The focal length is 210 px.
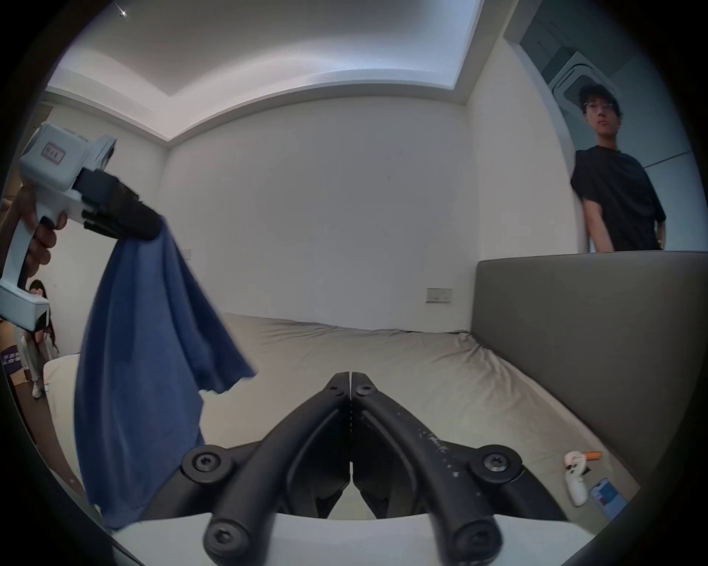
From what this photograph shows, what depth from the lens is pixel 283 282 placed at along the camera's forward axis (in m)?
1.45

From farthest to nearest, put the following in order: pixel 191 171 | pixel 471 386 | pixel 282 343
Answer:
pixel 191 171 > pixel 282 343 > pixel 471 386

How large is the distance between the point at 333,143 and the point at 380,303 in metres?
1.23

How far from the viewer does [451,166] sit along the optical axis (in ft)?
4.11

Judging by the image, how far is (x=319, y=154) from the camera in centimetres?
136.4

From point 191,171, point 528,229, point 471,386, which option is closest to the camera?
point 471,386

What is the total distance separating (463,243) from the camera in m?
1.28

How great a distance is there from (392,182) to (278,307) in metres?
1.20

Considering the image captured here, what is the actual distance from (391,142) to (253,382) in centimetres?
165.8

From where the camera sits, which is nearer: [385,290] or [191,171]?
[385,290]

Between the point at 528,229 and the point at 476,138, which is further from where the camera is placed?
the point at 476,138

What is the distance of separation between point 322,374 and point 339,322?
663mm

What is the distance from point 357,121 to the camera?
1.31 meters

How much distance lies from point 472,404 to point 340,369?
1.712ft

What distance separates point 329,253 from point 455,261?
0.85 metres

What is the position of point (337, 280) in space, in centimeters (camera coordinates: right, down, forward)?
(-11.1, -2.0, 140.2)

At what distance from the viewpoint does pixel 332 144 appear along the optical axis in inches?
53.05

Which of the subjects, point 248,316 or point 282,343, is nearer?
point 282,343

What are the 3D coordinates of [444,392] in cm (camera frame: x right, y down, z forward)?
(31.6, 38.2, 63.0)

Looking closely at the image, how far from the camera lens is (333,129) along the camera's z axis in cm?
133.8

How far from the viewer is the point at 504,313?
866 mm

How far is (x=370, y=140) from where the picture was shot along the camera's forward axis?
1312mm

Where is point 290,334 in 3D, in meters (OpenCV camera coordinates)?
(-0.374, 0.302, 1.175)
